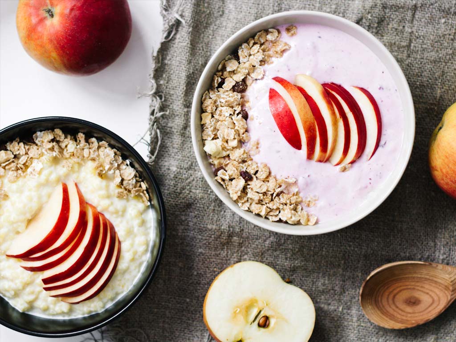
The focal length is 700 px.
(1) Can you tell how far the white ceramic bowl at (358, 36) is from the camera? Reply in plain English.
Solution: From the lens, the white ceramic bowl at (358, 36) is about 46.8 centimeters away.
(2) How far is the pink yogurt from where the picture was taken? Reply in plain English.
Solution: The distance between the lens and the pink yogurt is 46.8 centimeters.
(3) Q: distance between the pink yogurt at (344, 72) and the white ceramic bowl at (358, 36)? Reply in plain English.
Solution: The 3D distance between the pink yogurt at (344, 72) and the white ceramic bowl at (358, 36) comes to 2.6 centimeters.
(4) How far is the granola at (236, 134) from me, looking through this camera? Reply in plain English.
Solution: The camera sees the granola at (236, 134) at a depth of 47.1 centimeters.
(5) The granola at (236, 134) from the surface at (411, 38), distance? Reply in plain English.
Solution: The vector from the granola at (236, 134) to the surface at (411, 38) has a length of 15.2 centimeters.
